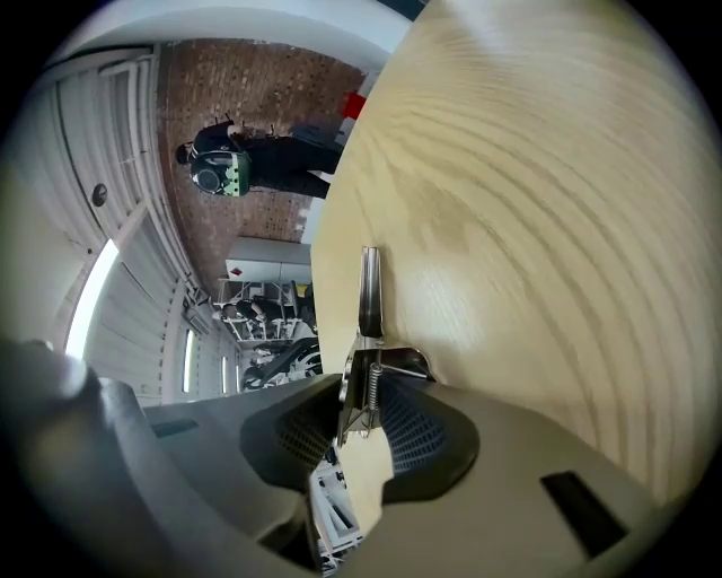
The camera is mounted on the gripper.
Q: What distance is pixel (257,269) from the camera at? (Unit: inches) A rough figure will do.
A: 97 inches
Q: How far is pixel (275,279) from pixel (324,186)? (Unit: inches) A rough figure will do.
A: 81 inches
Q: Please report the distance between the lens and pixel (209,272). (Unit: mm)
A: 2912 millimetres
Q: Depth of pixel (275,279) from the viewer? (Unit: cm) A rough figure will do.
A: 280 centimetres
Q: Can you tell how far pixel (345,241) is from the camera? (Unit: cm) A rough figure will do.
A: 22 centimetres
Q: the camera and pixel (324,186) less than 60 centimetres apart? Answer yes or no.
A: No
